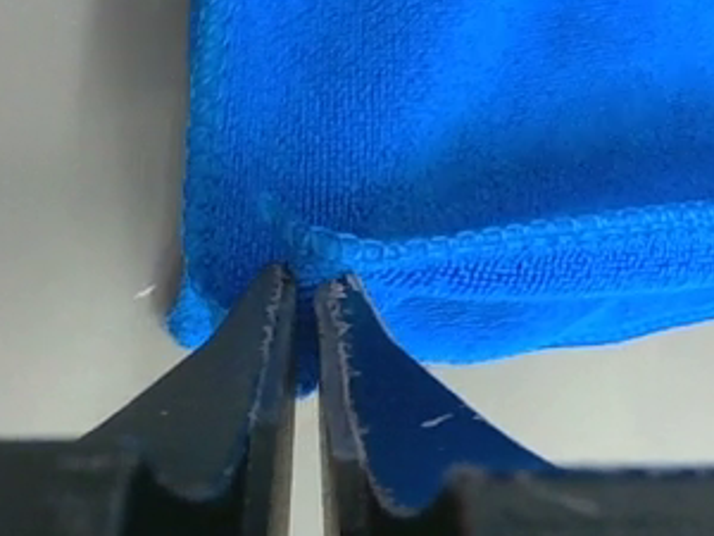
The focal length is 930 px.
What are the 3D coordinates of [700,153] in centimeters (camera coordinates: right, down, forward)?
(7.9, -2.7, 21.6)

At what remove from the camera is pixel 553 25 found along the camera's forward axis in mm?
194

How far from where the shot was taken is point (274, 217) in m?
0.17

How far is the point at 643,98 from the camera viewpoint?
0.681 ft

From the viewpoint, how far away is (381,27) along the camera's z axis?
174 millimetres

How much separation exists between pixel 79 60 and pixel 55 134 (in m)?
0.01

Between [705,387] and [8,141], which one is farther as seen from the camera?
[705,387]

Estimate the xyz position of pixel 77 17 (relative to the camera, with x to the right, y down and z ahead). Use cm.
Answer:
(-4.9, -4.4, 15.7)

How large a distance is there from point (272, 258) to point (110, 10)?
0.05 metres

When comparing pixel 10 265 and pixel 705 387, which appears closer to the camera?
pixel 10 265

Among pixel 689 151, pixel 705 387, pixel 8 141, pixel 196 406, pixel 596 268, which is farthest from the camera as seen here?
pixel 705 387

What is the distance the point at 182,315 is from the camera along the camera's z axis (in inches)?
7.19

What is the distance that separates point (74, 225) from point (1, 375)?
3.2 cm

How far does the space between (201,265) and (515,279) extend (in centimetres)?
6.1

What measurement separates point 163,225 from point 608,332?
118 millimetres

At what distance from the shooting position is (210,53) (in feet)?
0.54

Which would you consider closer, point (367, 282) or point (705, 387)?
point (367, 282)

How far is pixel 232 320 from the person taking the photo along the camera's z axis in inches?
4.55

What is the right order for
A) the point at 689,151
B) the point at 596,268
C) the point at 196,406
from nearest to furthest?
the point at 196,406
the point at 596,268
the point at 689,151

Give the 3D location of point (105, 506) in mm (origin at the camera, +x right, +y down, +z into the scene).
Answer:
(-11, 10, 40)

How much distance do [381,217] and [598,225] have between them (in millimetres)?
44

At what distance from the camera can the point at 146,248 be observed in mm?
180

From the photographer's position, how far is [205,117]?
0.17m
